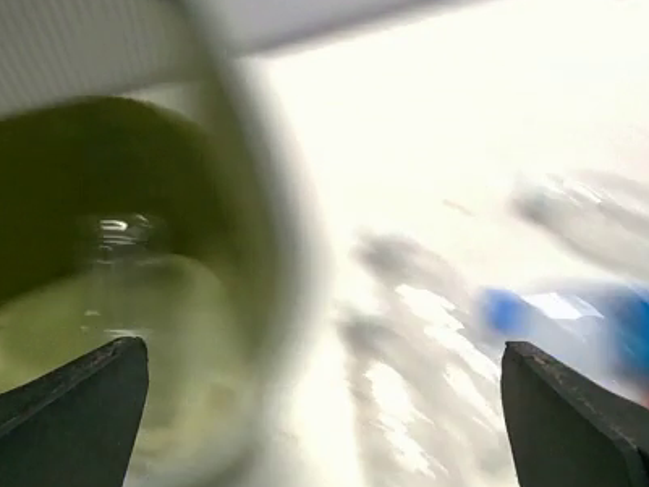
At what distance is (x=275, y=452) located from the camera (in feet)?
1.569

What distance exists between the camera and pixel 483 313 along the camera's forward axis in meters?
0.537

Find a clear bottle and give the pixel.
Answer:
(115, 246)

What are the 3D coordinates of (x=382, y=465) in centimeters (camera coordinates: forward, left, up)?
(47.9, -4.5, -17.1)

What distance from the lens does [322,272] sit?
0.543 m

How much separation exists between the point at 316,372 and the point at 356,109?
0.259m

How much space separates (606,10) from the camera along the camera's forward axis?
69.2cm

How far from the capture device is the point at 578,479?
9.4 centimetres

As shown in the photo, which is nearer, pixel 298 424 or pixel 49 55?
pixel 49 55

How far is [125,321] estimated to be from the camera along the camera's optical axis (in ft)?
1.654

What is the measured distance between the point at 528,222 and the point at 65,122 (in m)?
0.395

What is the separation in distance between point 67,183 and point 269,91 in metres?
0.253

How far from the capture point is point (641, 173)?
1.992 ft

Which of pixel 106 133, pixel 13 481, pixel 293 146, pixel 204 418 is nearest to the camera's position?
pixel 13 481

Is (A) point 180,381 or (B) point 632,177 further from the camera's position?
(B) point 632,177

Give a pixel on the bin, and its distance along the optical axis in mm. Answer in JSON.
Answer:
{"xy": [251, 149], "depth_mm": 271}

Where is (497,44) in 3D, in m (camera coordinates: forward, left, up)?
(0.661, -0.179, 0.204)

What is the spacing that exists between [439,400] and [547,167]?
253mm

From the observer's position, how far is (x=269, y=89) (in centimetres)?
61.8
